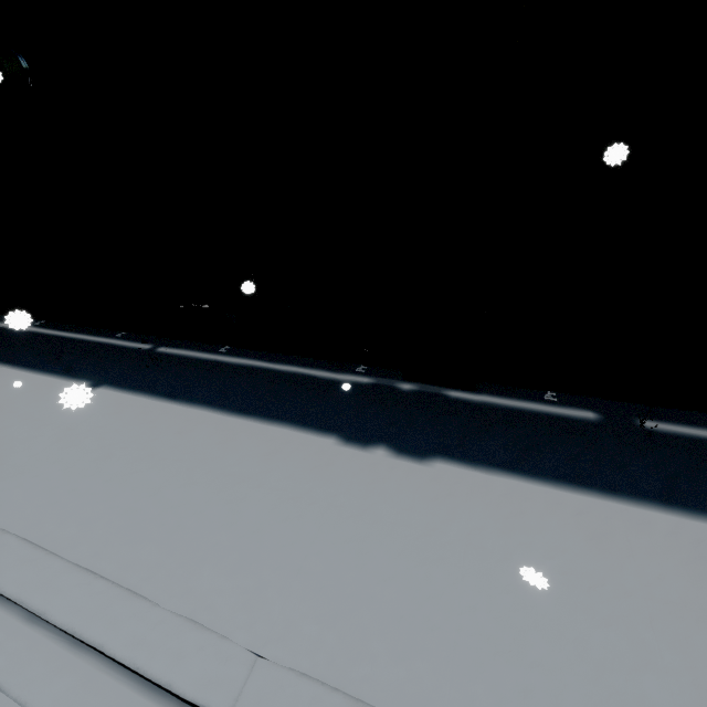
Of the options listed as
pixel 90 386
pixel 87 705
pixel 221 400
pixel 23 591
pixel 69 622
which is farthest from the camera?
pixel 90 386

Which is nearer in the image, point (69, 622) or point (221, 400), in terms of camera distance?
point (69, 622)

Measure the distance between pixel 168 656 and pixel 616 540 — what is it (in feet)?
11.6

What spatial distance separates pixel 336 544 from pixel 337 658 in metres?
0.80

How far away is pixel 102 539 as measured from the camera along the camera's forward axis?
3283 millimetres

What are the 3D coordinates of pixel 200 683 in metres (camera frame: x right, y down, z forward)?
(-1.00, 2.16, 2.32)

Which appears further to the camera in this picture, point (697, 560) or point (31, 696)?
point (697, 560)

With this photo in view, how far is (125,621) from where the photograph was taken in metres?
2.66

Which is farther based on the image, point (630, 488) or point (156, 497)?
point (156, 497)

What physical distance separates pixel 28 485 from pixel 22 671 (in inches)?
76.2

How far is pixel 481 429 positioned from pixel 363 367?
1966 mm

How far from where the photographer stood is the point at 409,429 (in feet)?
13.8

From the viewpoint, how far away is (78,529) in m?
3.41

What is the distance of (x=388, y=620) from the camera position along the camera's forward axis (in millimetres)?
2562

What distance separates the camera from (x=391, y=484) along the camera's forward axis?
356 centimetres

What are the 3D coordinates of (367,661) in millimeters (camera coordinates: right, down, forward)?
(93, 2069, 2377)

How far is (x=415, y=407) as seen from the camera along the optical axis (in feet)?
14.9

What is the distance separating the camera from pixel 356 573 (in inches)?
112

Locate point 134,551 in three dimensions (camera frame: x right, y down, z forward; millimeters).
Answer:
(-1958, 1770, 3156)

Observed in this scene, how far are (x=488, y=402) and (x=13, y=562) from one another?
16.6 ft

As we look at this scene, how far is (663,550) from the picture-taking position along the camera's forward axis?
2.84 meters

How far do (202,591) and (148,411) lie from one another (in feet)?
9.27

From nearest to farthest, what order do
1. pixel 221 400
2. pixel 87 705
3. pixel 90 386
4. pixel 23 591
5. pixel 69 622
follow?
pixel 87 705 → pixel 69 622 → pixel 23 591 → pixel 221 400 → pixel 90 386
